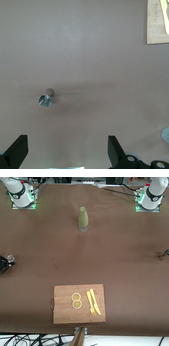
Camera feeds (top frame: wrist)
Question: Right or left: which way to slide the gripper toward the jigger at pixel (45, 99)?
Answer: Left.

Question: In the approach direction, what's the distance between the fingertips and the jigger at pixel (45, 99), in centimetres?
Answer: Roughly 35.0 centimetres ahead of the tips.

